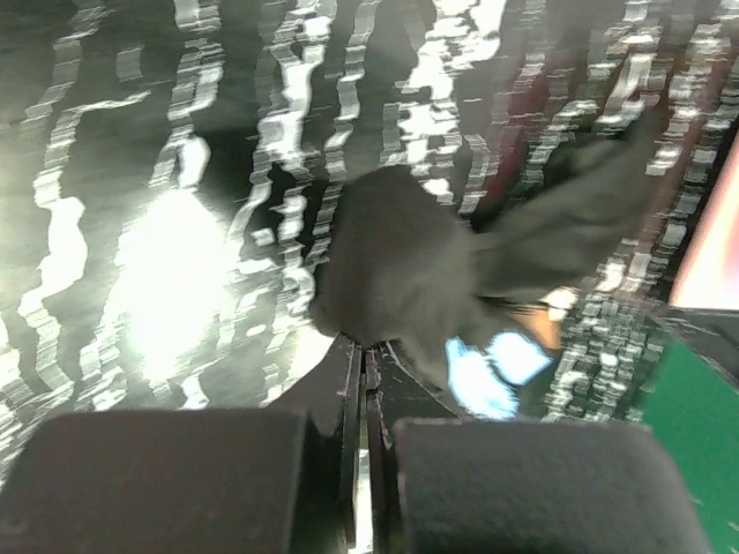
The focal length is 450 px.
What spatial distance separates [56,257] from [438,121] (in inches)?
10.36

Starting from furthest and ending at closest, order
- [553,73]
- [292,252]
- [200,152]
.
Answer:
[553,73] → [292,252] → [200,152]

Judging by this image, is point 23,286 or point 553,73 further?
point 553,73

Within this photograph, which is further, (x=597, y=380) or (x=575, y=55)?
(x=597, y=380)

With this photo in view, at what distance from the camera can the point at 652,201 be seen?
528 mm

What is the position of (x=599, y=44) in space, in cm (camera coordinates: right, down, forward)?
(20.3, -21.0, 39.5)

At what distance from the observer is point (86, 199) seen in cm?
23.8

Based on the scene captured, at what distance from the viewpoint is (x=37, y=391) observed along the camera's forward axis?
259 millimetres

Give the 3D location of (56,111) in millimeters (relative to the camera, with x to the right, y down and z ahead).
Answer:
(-155, -84, 219)

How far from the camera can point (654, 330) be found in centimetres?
65.9

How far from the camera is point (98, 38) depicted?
218mm

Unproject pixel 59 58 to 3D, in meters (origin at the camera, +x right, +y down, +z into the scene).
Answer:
(-0.149, -0.107, 0.213)

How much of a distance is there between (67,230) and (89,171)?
0.034 metres

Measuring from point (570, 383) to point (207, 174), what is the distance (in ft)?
1.696

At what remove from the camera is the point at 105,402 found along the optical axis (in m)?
0.282

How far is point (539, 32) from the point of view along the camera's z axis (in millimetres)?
356

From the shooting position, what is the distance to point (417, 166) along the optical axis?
341 mm

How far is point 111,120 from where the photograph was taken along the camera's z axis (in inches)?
9.14

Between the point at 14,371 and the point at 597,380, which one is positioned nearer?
the point at 14,371

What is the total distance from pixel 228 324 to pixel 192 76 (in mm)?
155

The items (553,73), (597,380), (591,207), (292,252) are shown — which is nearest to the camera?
(292,252)

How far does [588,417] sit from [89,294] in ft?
2.108

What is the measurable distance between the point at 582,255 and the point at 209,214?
0.326 m
